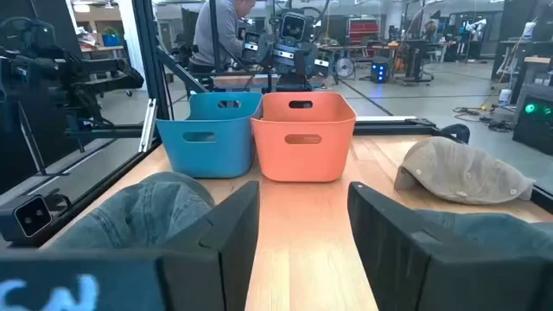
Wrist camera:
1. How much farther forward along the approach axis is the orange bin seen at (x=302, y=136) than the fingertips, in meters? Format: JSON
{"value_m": 0.336}
